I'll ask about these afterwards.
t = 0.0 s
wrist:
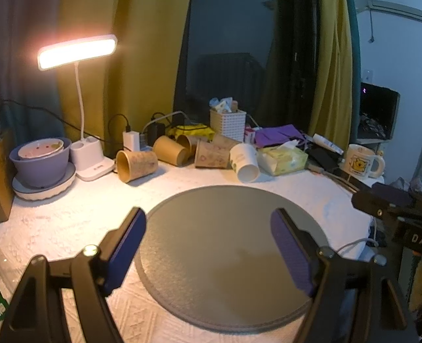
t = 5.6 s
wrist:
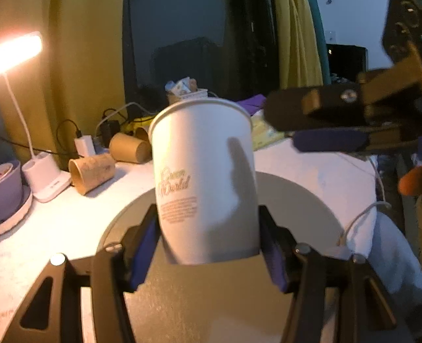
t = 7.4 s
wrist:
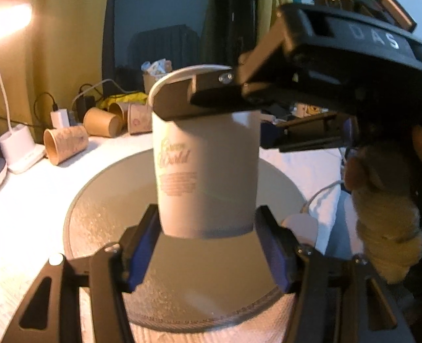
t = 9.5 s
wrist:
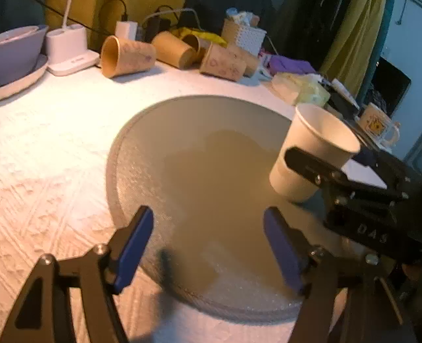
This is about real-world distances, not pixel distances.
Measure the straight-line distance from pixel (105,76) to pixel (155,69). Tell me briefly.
The estimated distance from pixel (155,69) to pixel (105,76) is 10.3 centimetres.
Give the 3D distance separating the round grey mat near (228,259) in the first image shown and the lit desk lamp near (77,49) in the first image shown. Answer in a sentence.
Between the round grey mat near (228,259) in the first image shown and the lit desk lamp near (77,49) in the first image shown, the distance is 42.2 centimetres.
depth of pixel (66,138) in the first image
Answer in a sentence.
Seen from the camera, pixel (66,138) in the first image lies at a depth of 40.3 centimetres.
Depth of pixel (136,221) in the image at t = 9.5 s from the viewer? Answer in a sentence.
Pixel (136,221) in the image at t = 9.5 s has a depth from the camera of 9.8 centimetres.
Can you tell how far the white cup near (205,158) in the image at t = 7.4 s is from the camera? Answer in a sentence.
The z-distance from the camera to the white cup near (205,158) in the image at t = 7.4 s is 9.0 centimetres.
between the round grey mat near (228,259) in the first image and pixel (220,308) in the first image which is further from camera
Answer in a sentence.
Comparing how far the round grey mat near (228,259) in the first image and pixel (220,308) in the first image are from the camera, the farther is the round grey mat near (228,259) in the first image.
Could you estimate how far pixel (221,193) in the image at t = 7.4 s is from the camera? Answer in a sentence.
The z-distance from the camera to pixel (221,193) in the image at t = 7.4 s is 8.9 centimetres.
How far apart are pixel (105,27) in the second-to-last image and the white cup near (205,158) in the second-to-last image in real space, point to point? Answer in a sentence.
The real-world distance between pixel (105,27) in the second-to-last image and the white cup near (205,158) in the second-to-last image is approximately 62.6 centimetres.
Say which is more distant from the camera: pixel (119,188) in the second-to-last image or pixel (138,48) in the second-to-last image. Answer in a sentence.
Comparing pixel (119,188) in the second-to-last image with pixel (138,48) in the second-to-last image, the object at greater depth is pixel (138,48) in the second-to-last image.
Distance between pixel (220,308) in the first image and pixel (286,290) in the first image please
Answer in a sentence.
Between pixel (220,308) in the first image and pixel (286,290) in the first image, the distance is 8.8 centimetres.
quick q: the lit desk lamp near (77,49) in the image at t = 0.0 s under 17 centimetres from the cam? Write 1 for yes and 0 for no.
0
